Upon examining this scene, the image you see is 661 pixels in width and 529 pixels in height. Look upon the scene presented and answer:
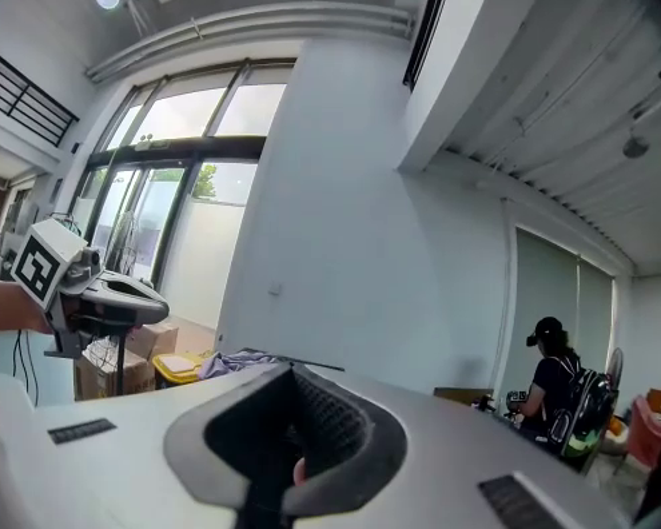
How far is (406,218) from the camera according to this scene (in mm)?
1473

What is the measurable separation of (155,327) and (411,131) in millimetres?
2358

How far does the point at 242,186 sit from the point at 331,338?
159.1 cm

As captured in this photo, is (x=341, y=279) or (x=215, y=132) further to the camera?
(x=215, y=132)

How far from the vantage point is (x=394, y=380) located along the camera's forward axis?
130.8 centimetres

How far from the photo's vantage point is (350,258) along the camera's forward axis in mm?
1405

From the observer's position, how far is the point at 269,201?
4.690 feet

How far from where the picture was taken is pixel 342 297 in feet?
4.479

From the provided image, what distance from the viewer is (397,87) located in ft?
5.543

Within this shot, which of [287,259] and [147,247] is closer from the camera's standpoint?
[287,259]

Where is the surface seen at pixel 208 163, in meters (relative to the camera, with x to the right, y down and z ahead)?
(-1.280, -1.106, 1.790)

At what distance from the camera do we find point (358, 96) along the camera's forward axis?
5.355 ft

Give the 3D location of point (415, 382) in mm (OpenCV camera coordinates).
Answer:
(636, 842, 1314)

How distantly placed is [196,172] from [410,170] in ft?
6.859

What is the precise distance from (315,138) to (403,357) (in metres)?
1.827

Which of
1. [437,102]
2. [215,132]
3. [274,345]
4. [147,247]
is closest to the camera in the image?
[437,102]

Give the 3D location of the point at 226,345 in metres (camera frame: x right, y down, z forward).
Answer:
(-0.733, 0.589, 1.266)

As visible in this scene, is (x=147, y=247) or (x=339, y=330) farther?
(x=147, y=247)

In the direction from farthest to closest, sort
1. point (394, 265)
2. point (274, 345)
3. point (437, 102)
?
point (394, 265) > point (274, 345) > point (437, 102)

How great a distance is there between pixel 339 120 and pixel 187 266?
1.949m

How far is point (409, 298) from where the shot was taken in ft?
4.565

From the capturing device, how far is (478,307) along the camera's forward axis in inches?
55.74

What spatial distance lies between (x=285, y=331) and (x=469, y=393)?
4.978 ft
